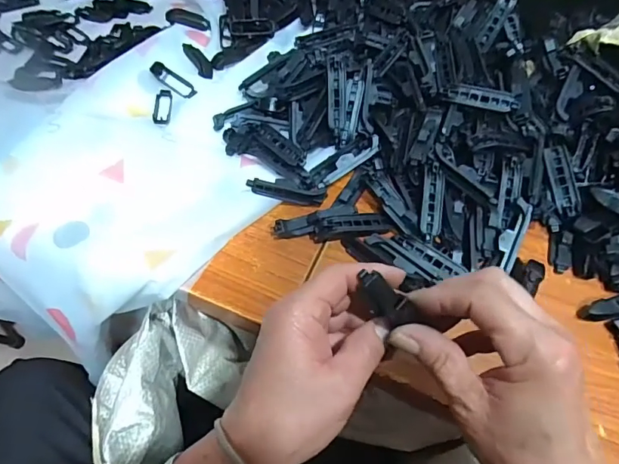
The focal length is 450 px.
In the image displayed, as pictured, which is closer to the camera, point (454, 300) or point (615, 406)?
point (454, 300)

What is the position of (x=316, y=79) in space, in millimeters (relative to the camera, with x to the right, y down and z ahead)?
(6, -153, 456)

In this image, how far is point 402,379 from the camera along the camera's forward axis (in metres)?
0.352

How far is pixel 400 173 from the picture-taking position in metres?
0.438

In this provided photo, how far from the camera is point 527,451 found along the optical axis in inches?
8.94

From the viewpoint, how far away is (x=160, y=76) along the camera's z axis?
1.648 ft

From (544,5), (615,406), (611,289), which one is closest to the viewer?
(615,406)

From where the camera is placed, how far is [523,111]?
0.438m

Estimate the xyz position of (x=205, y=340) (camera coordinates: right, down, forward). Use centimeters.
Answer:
(-11.1, 11.6, 47.9)

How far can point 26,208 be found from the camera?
1.363 feet

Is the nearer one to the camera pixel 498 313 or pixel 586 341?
pixel 498 313

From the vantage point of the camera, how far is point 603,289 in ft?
1.323

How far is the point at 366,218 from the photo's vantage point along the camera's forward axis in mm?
419

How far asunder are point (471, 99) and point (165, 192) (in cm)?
30.9

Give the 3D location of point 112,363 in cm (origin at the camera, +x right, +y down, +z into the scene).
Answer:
(-19.3, 12.9, 43.6)

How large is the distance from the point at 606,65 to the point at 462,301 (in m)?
0.354

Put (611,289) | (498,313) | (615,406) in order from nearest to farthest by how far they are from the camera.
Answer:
(498,313)
(615,406)
(611,289)

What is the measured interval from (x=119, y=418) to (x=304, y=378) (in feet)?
0.740

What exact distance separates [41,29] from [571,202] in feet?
2.111

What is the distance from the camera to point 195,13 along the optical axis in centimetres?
56.5

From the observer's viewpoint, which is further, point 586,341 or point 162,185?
point 162,185

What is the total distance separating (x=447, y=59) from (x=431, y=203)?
16.8 centimetres

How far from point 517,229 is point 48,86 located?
52.3cm
